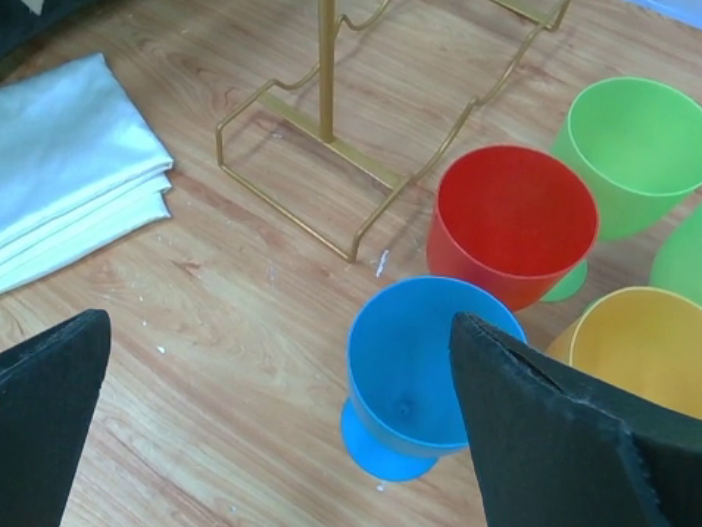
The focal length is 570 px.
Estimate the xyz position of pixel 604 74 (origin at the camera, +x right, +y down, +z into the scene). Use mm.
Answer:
(246, -185, 573)

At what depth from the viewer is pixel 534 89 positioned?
0.56m

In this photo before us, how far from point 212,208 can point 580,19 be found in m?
0.43

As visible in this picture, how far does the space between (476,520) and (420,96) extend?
0.37 metres

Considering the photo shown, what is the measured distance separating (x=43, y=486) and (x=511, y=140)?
497 mm

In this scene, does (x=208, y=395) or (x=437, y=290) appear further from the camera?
(x=208, y=395)

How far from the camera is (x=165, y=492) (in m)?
0.39

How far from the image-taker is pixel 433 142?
526 mm

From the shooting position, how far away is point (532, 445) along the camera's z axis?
0.333 ft

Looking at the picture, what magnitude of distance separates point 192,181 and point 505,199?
0.896 ft

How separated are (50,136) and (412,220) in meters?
0.33

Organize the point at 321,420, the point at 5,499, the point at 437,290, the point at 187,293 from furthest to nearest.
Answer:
the point at 187,293 > the point at 321,420 > the point at 437,290 > the point at 5,499

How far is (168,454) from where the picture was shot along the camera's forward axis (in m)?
0.40

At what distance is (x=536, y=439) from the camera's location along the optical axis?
100mm

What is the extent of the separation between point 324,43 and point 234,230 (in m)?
0.17

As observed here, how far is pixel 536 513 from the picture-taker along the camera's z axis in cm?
10.0

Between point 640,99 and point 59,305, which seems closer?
point 640,99

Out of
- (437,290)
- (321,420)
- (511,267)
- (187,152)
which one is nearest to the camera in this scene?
(437,290)

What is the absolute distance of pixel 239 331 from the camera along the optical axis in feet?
1.43

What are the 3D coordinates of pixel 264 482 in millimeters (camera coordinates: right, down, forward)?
(-60, 151, 393)

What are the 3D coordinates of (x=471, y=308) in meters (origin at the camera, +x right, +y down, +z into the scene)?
(0.060, 0.022, 0.293)

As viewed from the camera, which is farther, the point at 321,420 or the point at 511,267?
the point at 321,420

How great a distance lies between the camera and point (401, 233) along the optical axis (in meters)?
0.48
